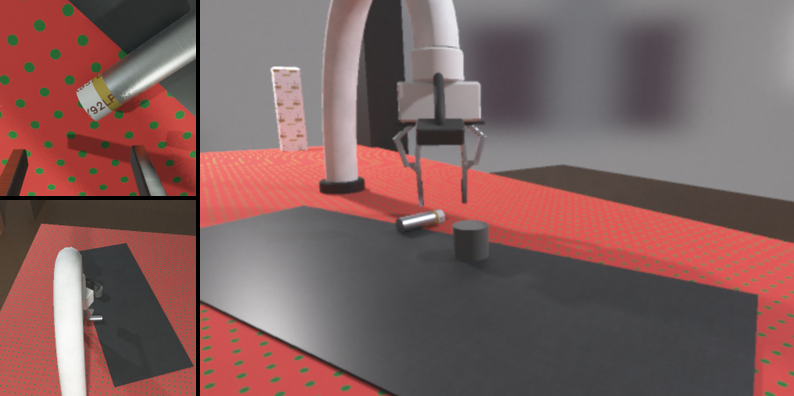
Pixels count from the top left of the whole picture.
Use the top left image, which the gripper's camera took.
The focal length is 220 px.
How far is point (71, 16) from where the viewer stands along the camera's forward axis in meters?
0.118

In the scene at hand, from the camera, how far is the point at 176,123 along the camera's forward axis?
0.150 m

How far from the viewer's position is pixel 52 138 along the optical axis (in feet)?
0.490

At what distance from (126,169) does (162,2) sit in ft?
0.366

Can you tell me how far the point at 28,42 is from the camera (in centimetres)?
12.2

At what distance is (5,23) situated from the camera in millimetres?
117

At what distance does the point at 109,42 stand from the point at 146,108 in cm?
4.8

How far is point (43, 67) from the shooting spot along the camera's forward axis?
0.129m

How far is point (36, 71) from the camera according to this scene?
130mm

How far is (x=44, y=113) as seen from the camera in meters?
0.141

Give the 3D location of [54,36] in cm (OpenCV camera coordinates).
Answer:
(-2.4, -3.4, 12.2)

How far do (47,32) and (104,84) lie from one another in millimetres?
43

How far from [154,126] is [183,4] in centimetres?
7.4

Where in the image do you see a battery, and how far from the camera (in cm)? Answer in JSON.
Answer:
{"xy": [148, 65], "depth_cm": 10.8}

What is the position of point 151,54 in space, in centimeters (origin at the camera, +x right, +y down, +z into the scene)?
(2.5, -2.1, 10.8)
